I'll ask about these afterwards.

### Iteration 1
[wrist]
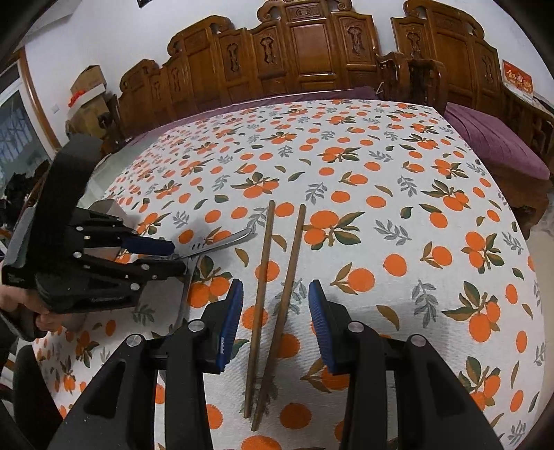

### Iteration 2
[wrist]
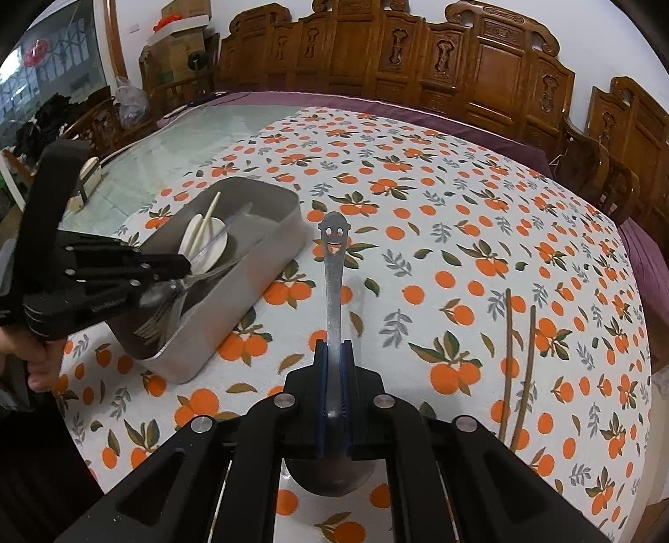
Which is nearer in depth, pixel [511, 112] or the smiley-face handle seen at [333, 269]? smiley-face handle seen at [333, 269]
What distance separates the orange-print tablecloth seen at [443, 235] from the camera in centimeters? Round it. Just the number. 29
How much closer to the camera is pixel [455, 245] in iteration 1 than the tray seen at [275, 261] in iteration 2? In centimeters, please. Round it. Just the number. 9
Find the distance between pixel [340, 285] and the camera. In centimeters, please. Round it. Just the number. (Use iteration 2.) 15
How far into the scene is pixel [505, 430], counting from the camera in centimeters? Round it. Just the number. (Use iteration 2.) 15
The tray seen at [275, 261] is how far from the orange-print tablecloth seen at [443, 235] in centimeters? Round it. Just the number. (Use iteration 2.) 19
